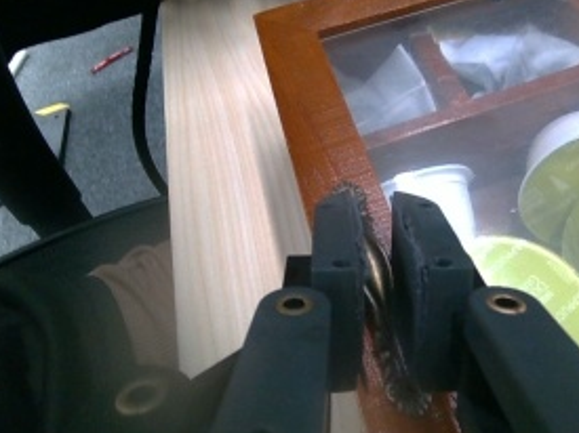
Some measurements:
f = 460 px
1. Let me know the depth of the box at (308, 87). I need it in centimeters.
about 17.5 centimeters
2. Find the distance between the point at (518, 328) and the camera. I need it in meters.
about 0.063 meters
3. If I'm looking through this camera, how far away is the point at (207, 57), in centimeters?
about 31.0 centimeters
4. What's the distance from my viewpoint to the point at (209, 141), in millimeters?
about 267 millimeters
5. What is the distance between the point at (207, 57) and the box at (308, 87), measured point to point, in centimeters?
about 15.8 centimeters
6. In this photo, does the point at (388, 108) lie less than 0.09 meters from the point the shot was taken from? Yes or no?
no
